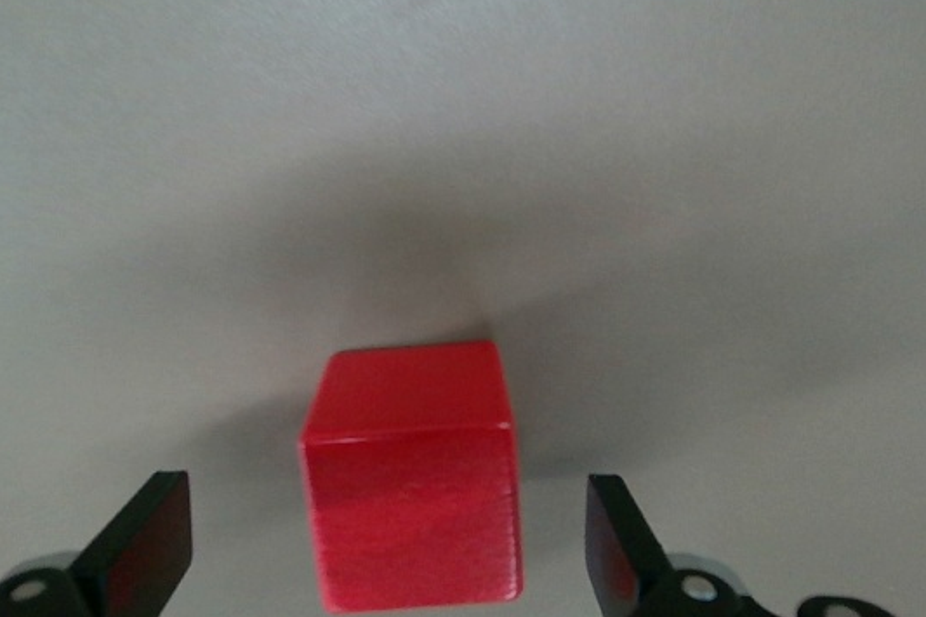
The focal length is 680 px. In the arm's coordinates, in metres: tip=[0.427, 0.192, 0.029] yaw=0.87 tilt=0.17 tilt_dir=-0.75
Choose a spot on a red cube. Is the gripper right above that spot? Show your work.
Red cube: pixel (412, 499)
Going straight down, the gripper lands at: (390, 489)
Error right in the image ≈ 0.006 m
Error up in the image ≈ 0.016 m
Image right, in the arm's axes = (cos(yaw), sin(yaw)) = (cos(0.87), sin(0.87)) = (0.645, 0.764)
Image up, in the arm's axes = (-sin(yaw), cos(yaw)) = (-0.764, 0.645)
Move = error right × image right + error up × image up = 0.006 × (0.645, 0.764) + 0.016 × (-0.764, 0.645) = (-0.008, 0.015) m
Goal = tip + move = (0.427, 0.192) + (-0.008, 0.015) = (0.419, 0.207) m
Length of the move = √((-0.008)² + 0.015²) = 0.017 m
Lined up (within 0.02 m)? 0.017 < 0.02, so yes
